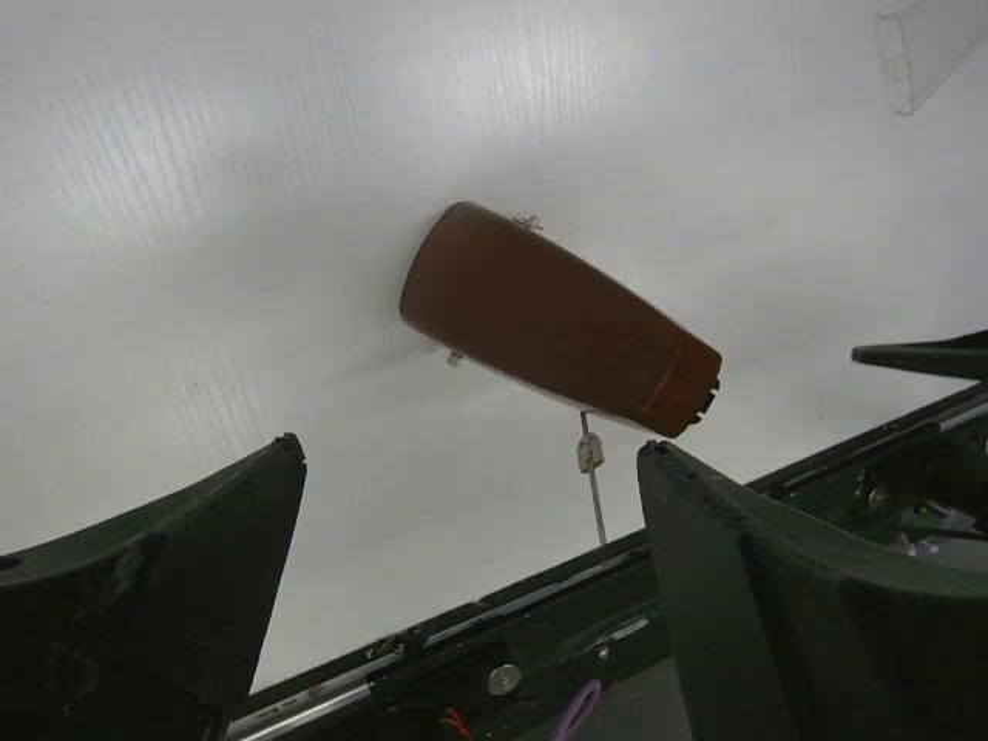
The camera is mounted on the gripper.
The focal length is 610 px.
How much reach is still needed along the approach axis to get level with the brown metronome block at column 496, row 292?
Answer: 13.6 centimetres
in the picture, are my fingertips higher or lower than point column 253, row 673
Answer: higher
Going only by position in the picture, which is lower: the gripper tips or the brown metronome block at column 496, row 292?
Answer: the gripper tips
